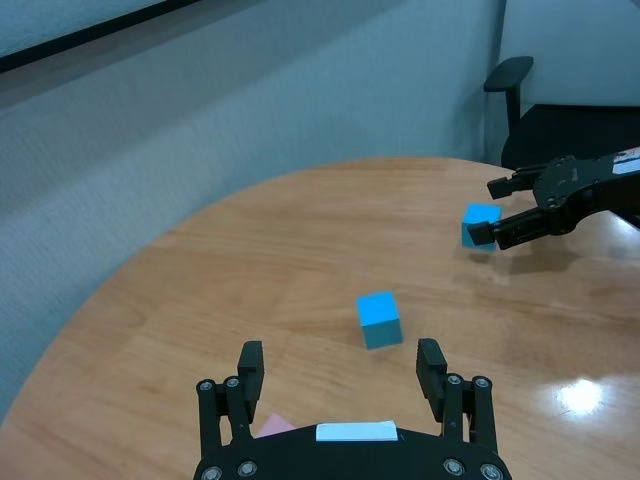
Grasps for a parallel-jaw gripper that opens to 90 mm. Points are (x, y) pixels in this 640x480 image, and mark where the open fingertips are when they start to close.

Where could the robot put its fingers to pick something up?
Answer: [[350, 332], [412, 320]]

